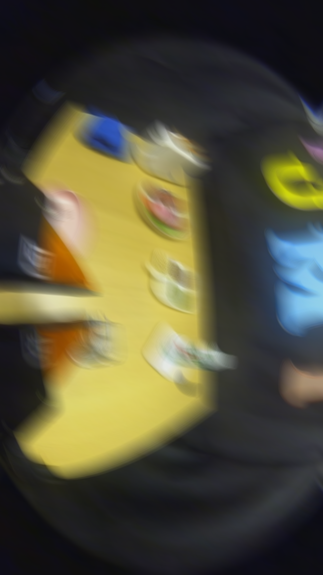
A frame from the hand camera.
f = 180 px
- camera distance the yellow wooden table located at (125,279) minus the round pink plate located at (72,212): 0.11 meters
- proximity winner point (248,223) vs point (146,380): Point (146,380)
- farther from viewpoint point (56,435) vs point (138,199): Point (138,199)
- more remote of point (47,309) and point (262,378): Point (262,378)
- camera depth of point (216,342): 0.71 meters
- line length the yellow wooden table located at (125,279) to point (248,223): 0.62 meters
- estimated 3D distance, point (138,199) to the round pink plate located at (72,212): 0.26 meters
